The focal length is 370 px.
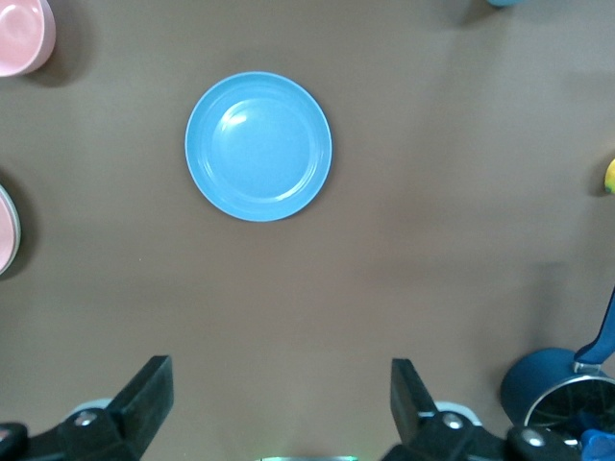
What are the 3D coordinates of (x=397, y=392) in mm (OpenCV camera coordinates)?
(32, 59, 136)

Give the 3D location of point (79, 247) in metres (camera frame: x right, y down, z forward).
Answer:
(-0.352, 0.023, 0.563)

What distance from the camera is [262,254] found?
56.2 cm

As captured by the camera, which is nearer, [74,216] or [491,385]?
[74,216]

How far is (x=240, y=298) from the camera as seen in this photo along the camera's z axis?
0.580 meters

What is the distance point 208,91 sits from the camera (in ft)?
1.579

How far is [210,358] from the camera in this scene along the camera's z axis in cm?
60.7

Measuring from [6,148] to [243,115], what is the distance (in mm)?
348

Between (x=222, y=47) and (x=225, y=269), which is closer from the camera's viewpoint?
(x=222, y=47)

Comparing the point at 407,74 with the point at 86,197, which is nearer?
the point at 407,74

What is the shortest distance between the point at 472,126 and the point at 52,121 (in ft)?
1.925

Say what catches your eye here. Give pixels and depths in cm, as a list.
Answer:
- blue plate [258,147]: 51.7 cm

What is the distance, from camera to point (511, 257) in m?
0.557

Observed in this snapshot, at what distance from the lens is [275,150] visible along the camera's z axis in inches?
20.35

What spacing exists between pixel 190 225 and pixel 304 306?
0.697ft

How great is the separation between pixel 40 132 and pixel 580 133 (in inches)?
29.84

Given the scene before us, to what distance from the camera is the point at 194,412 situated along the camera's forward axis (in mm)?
634

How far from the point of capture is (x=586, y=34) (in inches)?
18.94
